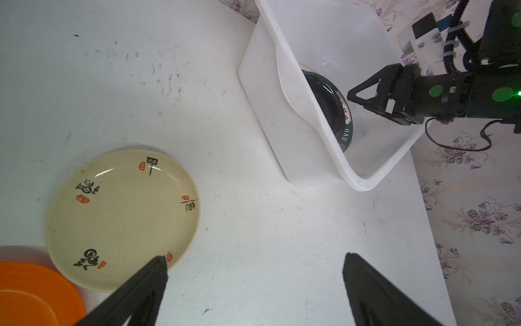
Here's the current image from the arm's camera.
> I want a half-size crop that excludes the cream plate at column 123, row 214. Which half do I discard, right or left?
Left
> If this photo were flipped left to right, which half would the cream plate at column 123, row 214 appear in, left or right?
Right
